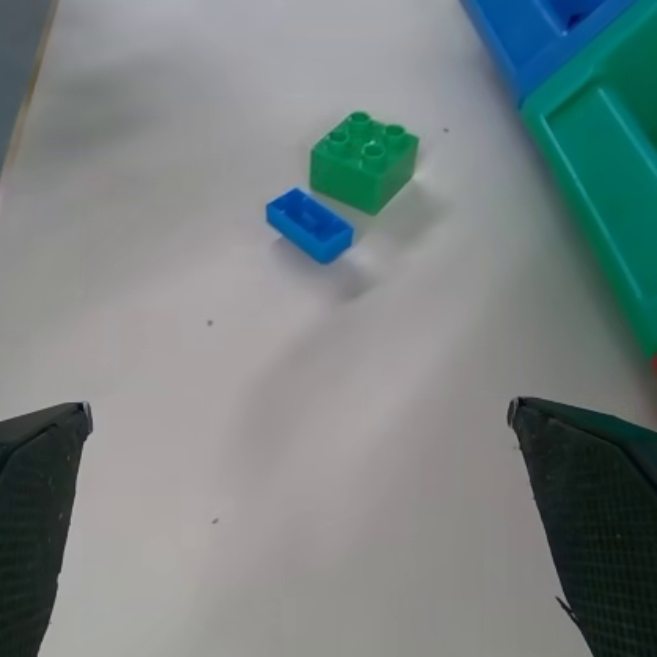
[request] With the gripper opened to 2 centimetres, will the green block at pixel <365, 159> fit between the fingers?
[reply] No
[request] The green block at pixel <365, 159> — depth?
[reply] 23.7 centimetres
